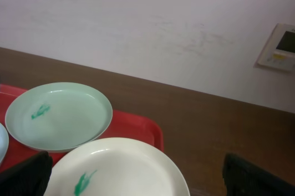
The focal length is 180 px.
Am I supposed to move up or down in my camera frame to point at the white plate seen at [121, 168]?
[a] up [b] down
b
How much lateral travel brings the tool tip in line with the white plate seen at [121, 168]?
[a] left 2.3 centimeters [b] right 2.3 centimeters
a
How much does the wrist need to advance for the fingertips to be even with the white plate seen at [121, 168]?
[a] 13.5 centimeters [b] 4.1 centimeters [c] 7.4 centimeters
a
